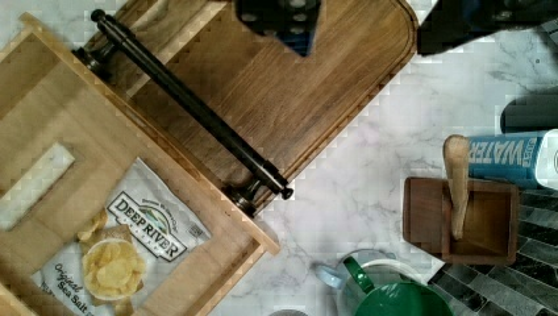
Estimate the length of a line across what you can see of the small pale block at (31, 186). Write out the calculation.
Real span: about 3.0 cm
Edges: (21, 177), (41, 196)
Span in pixels = sqrt((41 - 21)^2 + (196 - 177)^2) = 28 px
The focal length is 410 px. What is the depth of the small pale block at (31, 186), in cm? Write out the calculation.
Depth = focal length * real span / span in pixels = 410 * 3.0 / 28 = 43.9 cm
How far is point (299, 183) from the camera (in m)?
0.549
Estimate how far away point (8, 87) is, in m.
0.456
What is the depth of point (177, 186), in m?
0.504
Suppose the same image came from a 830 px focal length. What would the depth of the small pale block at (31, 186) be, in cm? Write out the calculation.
Depth = focal length * real span / span in pixels = 830 * 3.0 / 28 = 88.9 cm
